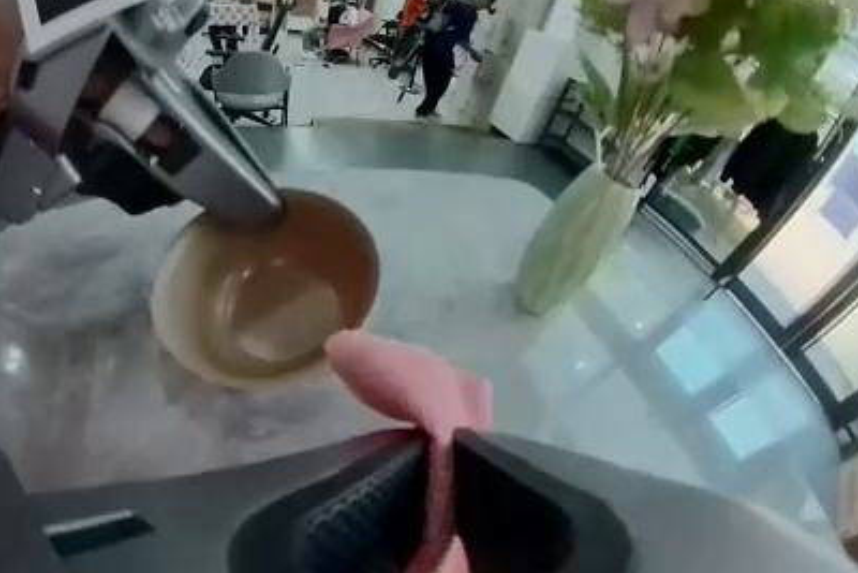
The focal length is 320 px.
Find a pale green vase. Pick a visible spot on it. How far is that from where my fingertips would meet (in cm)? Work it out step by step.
Where the fingertips would meet: pixel (423, 419), depth ~ 10.7 cm
Pale green vase: pixel (586, 222), depth ~ 18.9 cm
Ahead = object depth - fingertip depth = 18.9 - 10.7 = 8.2 cm
Right of the fingertips ~ 9.6 cm
Down from the fingertips ~ -8.2 cm
Distance = sqrt(ahead**2 + right**2 + down**2) = sqrt(8.2**2 + 9.6**2 + (-8.2)**2) = 15.1 cm
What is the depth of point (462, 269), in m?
0.277
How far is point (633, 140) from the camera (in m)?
0.161
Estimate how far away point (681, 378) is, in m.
0.260
